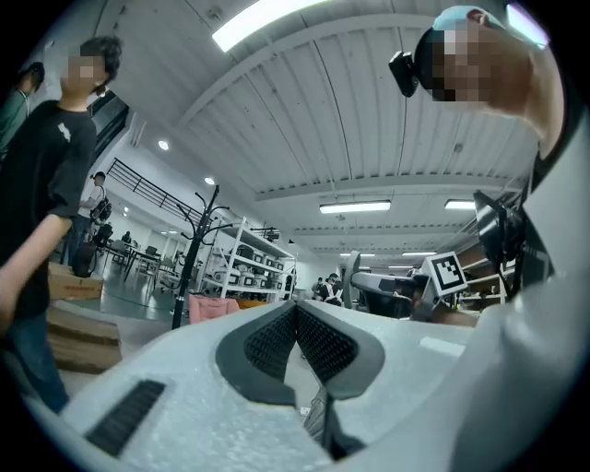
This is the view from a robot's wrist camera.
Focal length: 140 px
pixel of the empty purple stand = Not in frame
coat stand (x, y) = [190, 255]
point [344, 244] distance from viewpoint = 435 cm
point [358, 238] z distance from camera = 383 cm
